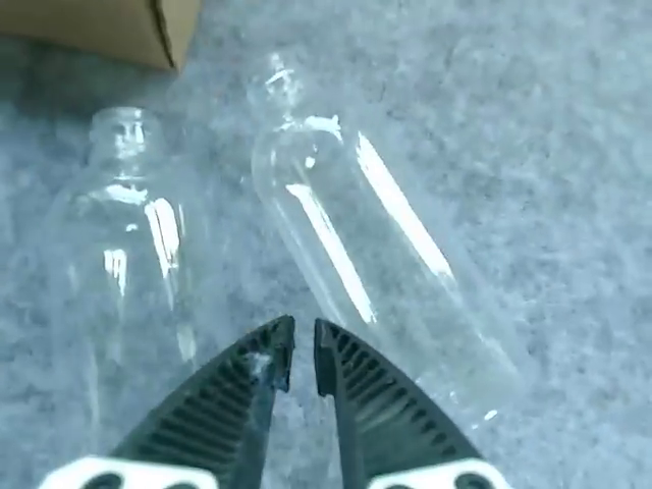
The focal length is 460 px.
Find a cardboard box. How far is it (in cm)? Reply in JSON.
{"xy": [139, 31], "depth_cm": 13.6}
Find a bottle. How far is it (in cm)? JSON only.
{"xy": [399, 284], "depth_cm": 14.8}
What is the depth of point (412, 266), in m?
0.150
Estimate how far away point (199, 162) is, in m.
0.148
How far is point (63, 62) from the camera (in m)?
0.149
